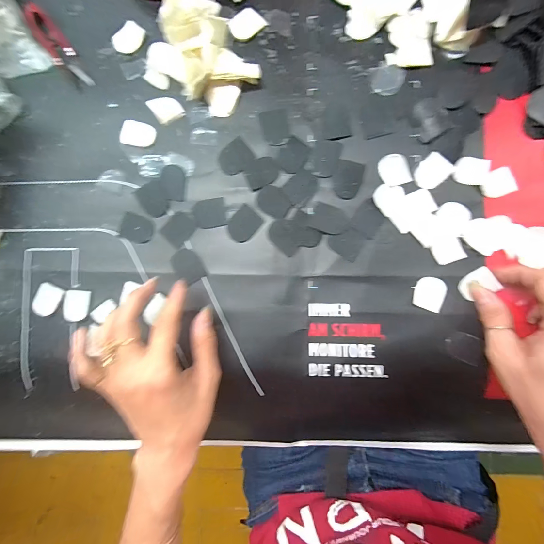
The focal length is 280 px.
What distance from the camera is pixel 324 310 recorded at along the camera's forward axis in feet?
0.884

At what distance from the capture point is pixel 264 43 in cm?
27.9

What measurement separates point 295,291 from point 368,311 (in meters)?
0.071

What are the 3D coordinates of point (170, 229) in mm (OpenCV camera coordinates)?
(-101, -43, 285)

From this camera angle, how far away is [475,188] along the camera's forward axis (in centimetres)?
25.9

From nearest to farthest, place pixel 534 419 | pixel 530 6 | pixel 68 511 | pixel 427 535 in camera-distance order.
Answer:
pixel 534 419 < pixel 530 6 < pixel 427 535 < pixel 68 511

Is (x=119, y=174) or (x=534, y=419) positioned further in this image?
(x=119, y=174)

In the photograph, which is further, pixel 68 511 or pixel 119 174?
pixel 68 511

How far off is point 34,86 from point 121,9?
0.119 m

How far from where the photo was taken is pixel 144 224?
285mm

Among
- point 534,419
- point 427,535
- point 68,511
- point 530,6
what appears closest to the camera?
point 534,419

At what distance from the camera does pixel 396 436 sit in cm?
34.9

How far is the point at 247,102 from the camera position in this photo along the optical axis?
0.913 feet

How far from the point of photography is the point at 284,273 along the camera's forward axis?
0.274 meters

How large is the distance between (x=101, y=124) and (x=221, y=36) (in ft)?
0.484

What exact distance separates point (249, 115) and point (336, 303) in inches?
7.90

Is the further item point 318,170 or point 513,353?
point 318,170

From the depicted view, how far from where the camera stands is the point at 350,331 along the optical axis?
0.872 ft

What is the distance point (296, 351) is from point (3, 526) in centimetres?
156.4

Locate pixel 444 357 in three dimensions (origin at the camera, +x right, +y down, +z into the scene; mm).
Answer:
(155, 77, 256)

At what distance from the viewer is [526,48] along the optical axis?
0.810 feet

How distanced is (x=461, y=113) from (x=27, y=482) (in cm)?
171.8

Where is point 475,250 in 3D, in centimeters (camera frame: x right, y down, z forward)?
(18.4, -1.9, 25.7)
